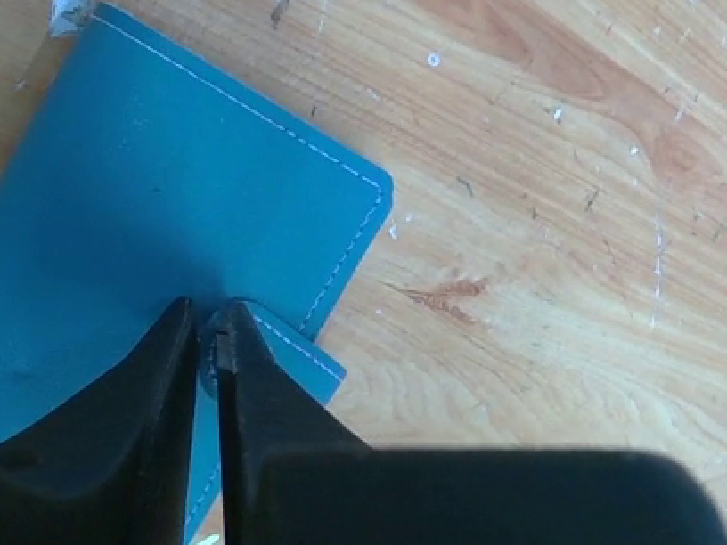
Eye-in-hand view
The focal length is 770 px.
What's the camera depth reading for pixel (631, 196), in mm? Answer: 219 millimetres
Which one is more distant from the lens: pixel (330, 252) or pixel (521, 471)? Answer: Pixel (330, 252)
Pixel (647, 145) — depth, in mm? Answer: 214 millimetres
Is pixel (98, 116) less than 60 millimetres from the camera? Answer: No
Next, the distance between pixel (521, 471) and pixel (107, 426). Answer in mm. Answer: 59 millimetres
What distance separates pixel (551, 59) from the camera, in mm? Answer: 189 millimetres
